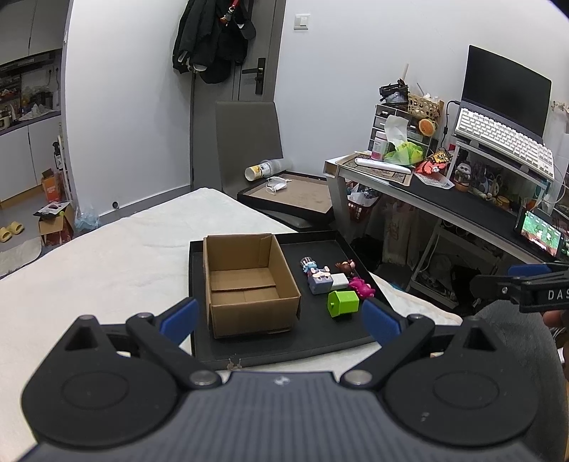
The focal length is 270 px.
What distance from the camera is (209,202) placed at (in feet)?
2.958

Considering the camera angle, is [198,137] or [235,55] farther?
[198,137]

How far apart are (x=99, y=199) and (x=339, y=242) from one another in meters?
1.552

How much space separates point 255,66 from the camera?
1229 millimetres

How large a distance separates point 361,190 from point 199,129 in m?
1.270

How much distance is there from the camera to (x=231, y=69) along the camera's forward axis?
1.330 m

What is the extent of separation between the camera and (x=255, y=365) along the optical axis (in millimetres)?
414

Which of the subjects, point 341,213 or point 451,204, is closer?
point 451,204

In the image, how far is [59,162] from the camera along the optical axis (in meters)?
1.313

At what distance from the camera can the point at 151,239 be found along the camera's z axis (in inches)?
27.10

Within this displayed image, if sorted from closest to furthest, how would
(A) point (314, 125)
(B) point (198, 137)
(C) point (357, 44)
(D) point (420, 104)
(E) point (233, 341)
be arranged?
(E) point (233, 341) → (D) point (420, 104) → (C) point (357, 44) → (A) point (314, 125) → (B) point (198, 137)

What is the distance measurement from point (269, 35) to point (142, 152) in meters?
1.110

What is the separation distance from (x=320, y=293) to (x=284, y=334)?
0.464 feet

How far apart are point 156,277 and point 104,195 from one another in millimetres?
1300

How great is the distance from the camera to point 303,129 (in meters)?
1.212

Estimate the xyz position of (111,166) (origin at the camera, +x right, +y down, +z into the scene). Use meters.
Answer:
(-1.100, -0.450, 1.421)

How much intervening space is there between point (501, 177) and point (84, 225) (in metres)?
2.015

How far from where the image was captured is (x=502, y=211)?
604mm

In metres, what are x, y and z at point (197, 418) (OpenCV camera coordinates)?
(-0.017, 0.038, 0.043)

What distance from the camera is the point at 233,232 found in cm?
76.2

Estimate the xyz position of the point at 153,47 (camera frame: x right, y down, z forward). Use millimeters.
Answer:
(-810, -1206, 1221)

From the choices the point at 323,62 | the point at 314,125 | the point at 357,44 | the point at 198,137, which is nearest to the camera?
the point at 357,44

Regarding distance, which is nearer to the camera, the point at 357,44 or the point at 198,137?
the point at 357,44
